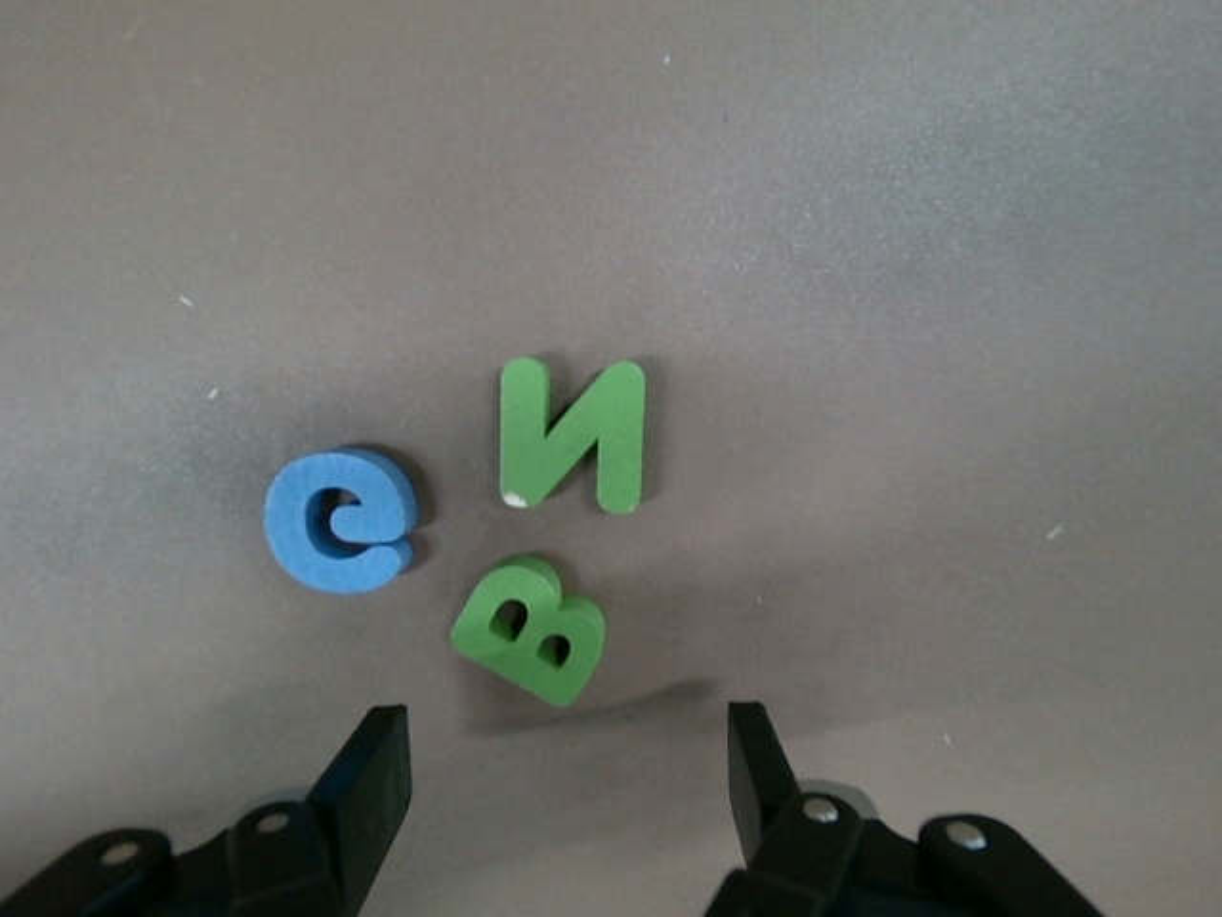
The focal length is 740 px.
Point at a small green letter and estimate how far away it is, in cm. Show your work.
Position in the image: (604, 419)
Opposite edges: (501, 433), (642, 438)
Size in pixels = √((642 - 501)² + (438 - 433)²) = 141 px
Physical size ≈ 2.9 cm
Distance = focal length × physical size / size in pixels = 740 × 2.9 / 141 = 15.2 cm
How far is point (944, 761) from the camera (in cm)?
16.7
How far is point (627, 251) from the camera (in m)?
0.153
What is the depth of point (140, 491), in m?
0.167
